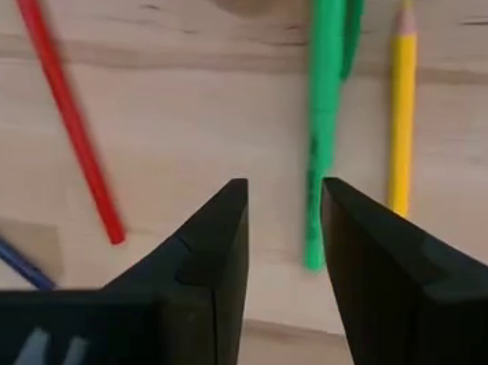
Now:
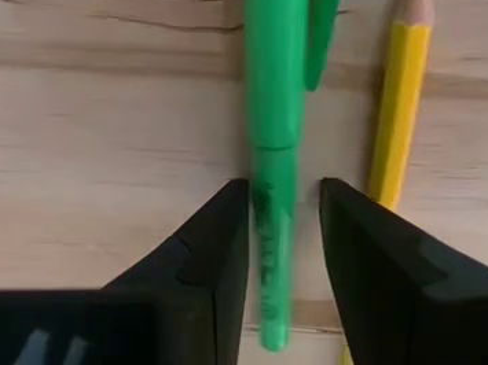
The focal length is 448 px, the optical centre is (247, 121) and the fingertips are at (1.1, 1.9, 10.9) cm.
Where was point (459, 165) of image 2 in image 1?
[450, 130]
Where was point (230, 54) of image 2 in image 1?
[301, 58]
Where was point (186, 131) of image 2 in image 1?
[276, 104]
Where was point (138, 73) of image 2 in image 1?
[251, 70]
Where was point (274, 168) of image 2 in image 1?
[323, 126]
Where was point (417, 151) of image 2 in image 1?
[420, 120]
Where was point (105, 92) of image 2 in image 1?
[232, 81]
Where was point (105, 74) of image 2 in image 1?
[233, 71]
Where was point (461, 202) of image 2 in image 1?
[456, 158]
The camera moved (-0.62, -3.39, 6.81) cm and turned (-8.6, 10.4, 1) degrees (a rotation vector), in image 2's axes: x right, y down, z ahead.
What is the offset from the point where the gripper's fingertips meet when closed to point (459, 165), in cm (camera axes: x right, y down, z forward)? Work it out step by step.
Match in image 1: (450, 130)
Lens distortion: small
Without the rotation = (450, 130) rotated by (8.6, -10.4, -1) degrees = (359, 61)
Shift in y = 61 - 165 = -104 px
Pixels from centre = 61 - 121 = -60 px
Depth = (focal length * move down - pixels from centre * move ahead) / shift = (448 * (-3.39) - (-60) * 6.81) / (-104) = (-1518.72 - (-408.6)) / (-104) = -1110.12 / (-104) = 10.7 cm
Right of the camera = (x - centre x) * depth / focal length = (459 - 247) * 10.7 / 448 = 5.1 cm
Down from the camera = (y - centre y) * depth / focal length = (165 - 121) * 10.7 / 448 = 1.1 cm
Offset = (right, down, depth) - fingertips = (5.1, 1.1, 10.7) - (1.1, 1.9, 10.9) = (4.0, -0.8, -0.2) cm
Between the fingers? maybe
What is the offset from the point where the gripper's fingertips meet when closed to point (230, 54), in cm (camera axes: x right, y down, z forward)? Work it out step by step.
Match in image 1: (301, 58)
Lens distortion: small
Without the rotation = (301, 58) rotated by (8.6, -10.4, -1) degrees = (218, -12)
Shift in y = -12 - 54 = -66 px
Pixels from centre = -12 - 121 = -133 px
Depth = (focal length * move down - pixels from centre * move ahead) / shift = (448 * (-3.39) - (-133) * 6.81) / (-66) = (-1518.72 - (-905.73)) / (-66) = -612.99 / (-66) = 9.3 cm
Right of the camera = (x - centre x) * depth / focal length = (230 - 247) * 9.3 / 448 = -0.4 cm
Down from the camera = (y - centre y) * depth / focal length = (54 - 121) * 9.3 / 448 = -1.4 cm
Offset = (right, down, depth) - fingertips = (-0.4, -1.4, 9.3) - (1.1, 1.9, 10.9) = (-1.5, -3.3, -1.6) cm
Between the fingers? no
